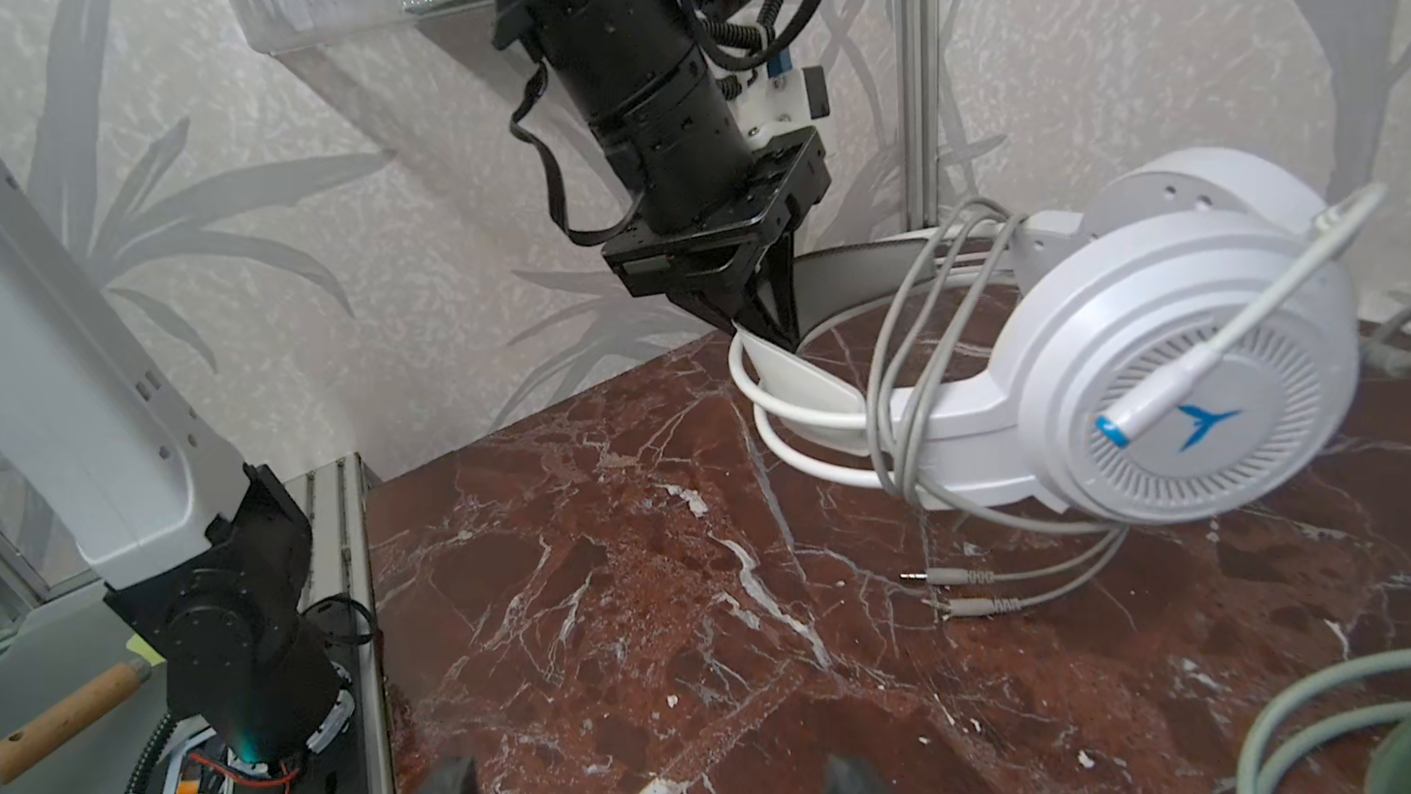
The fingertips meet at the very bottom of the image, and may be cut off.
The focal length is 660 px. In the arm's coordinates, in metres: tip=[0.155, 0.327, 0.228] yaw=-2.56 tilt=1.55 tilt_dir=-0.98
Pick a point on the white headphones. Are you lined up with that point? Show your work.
White headphones: at (1166, 384)
Spot straight below the gripper: below the image
Offset right in the image ~ 0.143 m
Offset up in the image ~ 0.099 m
Image right, in the arm's axes = (cos(yaw), sin(yaw)) = (cos(-2.56), sin(-2.56)) = (-0.836, -0.549)
Image up, in the arm's axes = (-sin(yaw), cos(yaw)) = (0.549, -0.836)
Move = offset right * image right + offset up * image up = 0.143 * (-0.836, -0.549) + 0.099 * (0.549, -0.836) = (-0.065, -0.161) m
Target = tip + move = (0.155, 0.327) + (-0.065, -0.161) = (0.090, 0.166) m
Distance to move = sqrt((-0.065)**2 + (-0.161)**2) = 0.174 m
Lined up (within 0.02 m)? 0.174 >= 0.02, so no
